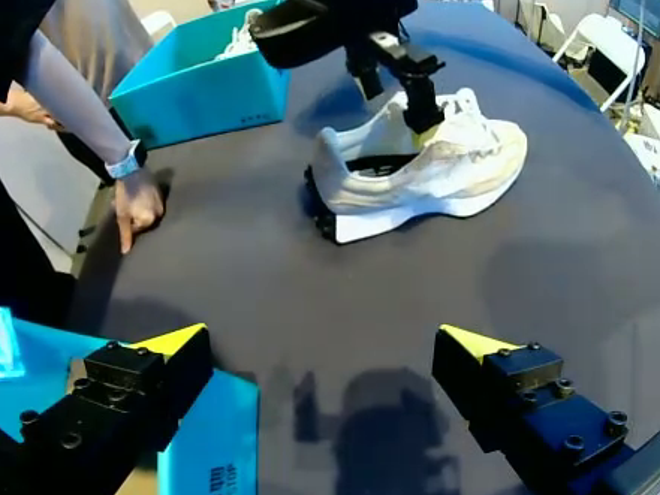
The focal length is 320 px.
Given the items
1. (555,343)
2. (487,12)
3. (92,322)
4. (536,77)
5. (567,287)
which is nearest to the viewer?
(555,343)

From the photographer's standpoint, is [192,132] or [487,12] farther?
[487,12]

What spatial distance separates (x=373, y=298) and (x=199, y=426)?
0.683 feet

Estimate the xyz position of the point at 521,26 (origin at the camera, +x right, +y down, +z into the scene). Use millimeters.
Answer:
(1370, -1493, 1502)

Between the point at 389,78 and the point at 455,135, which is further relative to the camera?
the point at 389,78

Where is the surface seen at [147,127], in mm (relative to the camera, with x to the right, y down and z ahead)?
(-337, -211, 481)

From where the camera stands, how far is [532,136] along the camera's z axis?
0.41 meters

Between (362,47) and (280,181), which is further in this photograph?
(280,181)

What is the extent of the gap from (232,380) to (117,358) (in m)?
0.19

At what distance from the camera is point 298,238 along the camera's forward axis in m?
0.38

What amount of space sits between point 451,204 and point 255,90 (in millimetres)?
339

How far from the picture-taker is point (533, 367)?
0.216 feet

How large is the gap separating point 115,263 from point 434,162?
1.473 ft

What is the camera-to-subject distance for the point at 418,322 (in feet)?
0.99

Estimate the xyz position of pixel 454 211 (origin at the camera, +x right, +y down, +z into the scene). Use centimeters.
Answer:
(14.4, -3.9, 34.7)

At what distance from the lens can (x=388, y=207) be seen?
32.2 cm

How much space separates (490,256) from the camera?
1.062ft

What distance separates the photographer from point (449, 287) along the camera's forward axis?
12.39 inches

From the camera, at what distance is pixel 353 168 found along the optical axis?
353mm

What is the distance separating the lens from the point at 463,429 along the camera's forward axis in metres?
0.24

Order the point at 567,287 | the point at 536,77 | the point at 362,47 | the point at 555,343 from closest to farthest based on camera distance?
the point at 362,47
the point at 555,343
the point at 567,287
the point at 536,77

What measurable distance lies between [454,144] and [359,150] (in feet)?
0.36

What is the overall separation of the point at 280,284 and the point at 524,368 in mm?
299
